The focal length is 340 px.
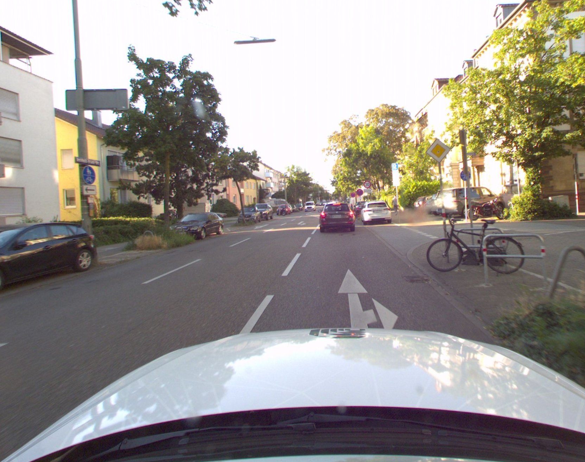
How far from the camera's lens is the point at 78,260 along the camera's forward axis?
10440 millimetres

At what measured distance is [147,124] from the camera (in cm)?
1427

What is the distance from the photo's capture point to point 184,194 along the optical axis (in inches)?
1161

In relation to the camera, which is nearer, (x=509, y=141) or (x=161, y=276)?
(x=161, y=276)

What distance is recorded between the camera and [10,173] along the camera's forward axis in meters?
21.7

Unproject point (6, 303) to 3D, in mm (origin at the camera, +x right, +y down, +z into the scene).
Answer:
(-5424, 1324, 7469)

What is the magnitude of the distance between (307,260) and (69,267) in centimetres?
641

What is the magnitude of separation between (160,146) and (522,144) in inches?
689

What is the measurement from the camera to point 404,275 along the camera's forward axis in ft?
22.2

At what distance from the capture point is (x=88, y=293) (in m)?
7.53

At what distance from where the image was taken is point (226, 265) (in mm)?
8875

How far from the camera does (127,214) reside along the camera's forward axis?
2843cm

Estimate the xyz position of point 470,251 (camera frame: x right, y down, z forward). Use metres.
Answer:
(3.52, 0.40, 6.40)

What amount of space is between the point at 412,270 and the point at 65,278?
8862mm

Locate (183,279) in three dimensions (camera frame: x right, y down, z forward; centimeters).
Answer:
(-225, 99, 769)

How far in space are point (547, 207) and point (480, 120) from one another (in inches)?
224

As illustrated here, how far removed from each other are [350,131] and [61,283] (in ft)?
131

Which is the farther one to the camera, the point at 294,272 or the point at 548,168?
the point at 548,168

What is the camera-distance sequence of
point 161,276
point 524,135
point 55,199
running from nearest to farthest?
point 161,276
point 524,135
point 55,199

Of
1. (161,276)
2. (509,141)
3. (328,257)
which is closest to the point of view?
(161,276)

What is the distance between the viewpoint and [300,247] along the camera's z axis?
11570 mm

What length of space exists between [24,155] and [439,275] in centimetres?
2525

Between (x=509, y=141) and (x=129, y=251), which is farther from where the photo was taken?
(x=509, y=141)
